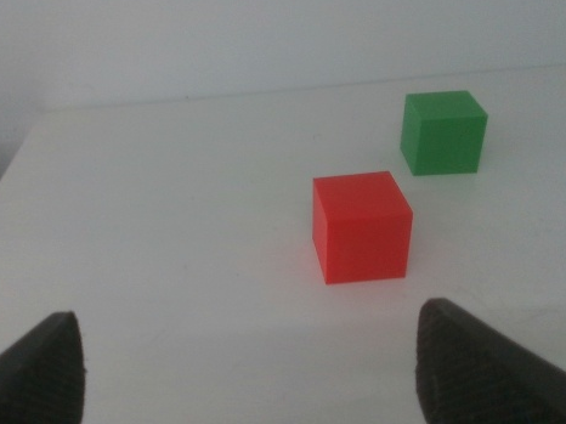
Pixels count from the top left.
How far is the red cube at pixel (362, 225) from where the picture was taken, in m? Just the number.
0.316

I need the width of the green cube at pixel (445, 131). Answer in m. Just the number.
0.066

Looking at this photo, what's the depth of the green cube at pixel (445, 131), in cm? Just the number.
42.7

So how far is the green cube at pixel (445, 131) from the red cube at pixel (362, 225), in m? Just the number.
0.158

